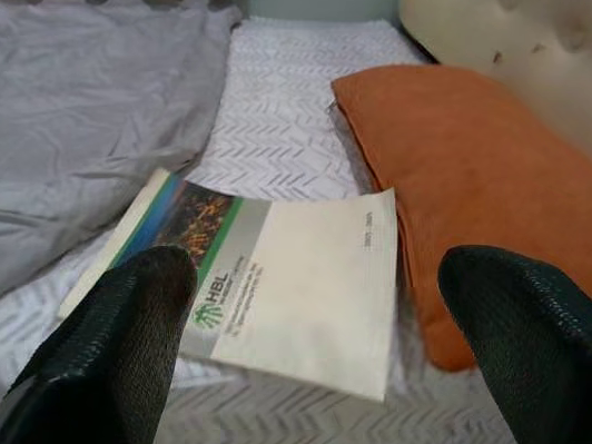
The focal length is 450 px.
[request] Work out how far pixel x=541, y=334 is from the camera's viewpoint. Answer in cm. Tell me briefly.
[reply] Pixel x=541, y=334 sits about 6.9 cm away.
[request] Work out how far the booklet at x=269, y=283 is from the camera's viewpoint. Answer in cm. Tell me briefly.
[reply] The booklet at x=269, y=283 sits about 42.5 cm away.
[request] Work out how far pixel x=60, y=135 is from the camera's viewpoint. Answer in cm. Tell me briefly.
[reply] Pixel x=60, y=135 sits about 57.1 cm away.
[request] Work out how far pixel x=265, y=88 is from the camera's viewpoint. Answer in cm. Tell me briefly.
[reply] Pixel x=265, y=88 sits about 77.7 cm away.
[request] Work out how far pixel x=69, y=321 is from the camera's viewpoint. Answer in cm. Tell me briefly.
[reply] Pixel x=69, y=321 sits about 6.7 cm away.
[request] Work out how far pixel x=483, y=179 is from the camera's viewpoint. Answer in cm. Tell me briefly.
[reply] Pixel x=483, y=179 sits about 38.7 cm away.
[request] How far does the camera sit from pixel x=2, y=309, in cm? Tell me briefly.
[reply] Around 37.7 cm.
[request] Is pixel x=370, y=122 at less than 68 cm from the camera?
[reply] yes
